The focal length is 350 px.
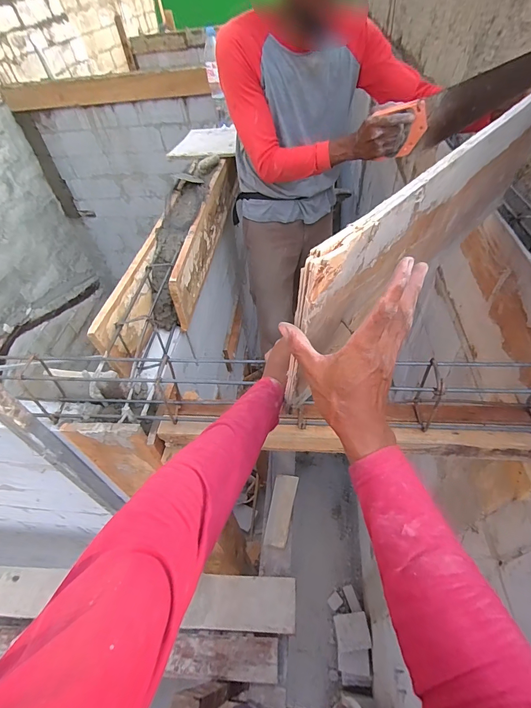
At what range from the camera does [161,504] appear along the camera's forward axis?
335 millimetres

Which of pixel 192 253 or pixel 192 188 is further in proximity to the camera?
pixel 192 188

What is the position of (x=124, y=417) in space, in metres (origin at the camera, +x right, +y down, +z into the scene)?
(-0.293, 0.132, 0.722)

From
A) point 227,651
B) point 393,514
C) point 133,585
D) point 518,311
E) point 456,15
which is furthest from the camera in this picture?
point 456,15

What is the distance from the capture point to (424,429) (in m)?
0.652

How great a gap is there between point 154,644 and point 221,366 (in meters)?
1.188

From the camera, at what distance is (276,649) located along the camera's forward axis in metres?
1.112

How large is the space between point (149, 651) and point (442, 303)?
4.143ft

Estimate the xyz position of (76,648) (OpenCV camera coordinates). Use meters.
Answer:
(-0.118, 0.185, 0.217)

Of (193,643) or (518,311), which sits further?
(193,643)

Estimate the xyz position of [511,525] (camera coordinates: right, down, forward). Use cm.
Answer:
(57.4, 40.1, 80.9)

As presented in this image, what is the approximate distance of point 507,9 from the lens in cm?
109.7

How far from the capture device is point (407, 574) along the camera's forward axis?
288 mm

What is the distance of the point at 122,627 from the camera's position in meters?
0.239

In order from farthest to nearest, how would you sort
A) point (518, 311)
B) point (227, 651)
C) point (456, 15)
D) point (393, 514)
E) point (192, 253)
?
point (456, 15) > point (227, 651) > point (192, 253) > point (518, 311) > point (393, 514)

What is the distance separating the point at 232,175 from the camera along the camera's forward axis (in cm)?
140.5

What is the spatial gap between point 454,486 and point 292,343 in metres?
1.024

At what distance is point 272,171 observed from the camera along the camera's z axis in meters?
1.018

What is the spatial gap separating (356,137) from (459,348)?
69.0cm

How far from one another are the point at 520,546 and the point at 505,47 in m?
1.482

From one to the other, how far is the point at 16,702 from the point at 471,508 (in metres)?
1.105

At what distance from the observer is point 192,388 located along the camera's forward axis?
1.078m

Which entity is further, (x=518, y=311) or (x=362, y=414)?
(x=518, y=311)
